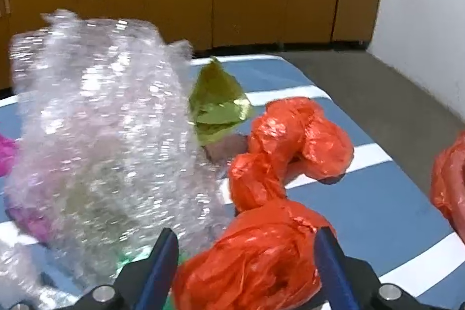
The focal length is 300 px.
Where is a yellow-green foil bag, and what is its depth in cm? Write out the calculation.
Pixel: (217, 105)
Endpoints: (196, 77), (231, 132)
Apparent span = sqrt((231 - 196)**2 + (132 - 77)**2) = 65 px
Physical span ~ 5.7 cm
Distance = focal length * physical span / apparent span = 300 * 5.7 / 65 = 26.3 cm
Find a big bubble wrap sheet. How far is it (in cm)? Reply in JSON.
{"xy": [100, 145], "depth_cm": 16.8}
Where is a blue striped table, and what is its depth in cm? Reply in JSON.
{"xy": [387, 184], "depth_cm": 26.5}
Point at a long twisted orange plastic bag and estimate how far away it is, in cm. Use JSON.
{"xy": [249, 278], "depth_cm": 11.5}
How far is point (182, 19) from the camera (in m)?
1.469
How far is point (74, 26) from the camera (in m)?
0.157
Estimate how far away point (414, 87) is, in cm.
164.8
